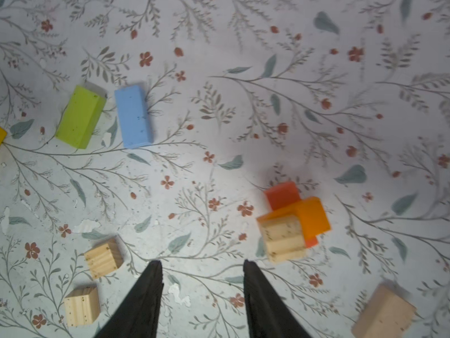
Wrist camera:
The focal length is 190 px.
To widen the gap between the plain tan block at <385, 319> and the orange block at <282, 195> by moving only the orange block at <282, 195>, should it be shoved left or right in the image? left
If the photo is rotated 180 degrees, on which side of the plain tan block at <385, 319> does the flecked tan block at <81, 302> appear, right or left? right
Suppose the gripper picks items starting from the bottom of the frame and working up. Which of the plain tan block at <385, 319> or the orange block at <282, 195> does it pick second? the orange block
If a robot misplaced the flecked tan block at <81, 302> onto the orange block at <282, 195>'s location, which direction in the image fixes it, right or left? left
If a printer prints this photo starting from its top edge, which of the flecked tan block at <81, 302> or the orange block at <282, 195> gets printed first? the orange block
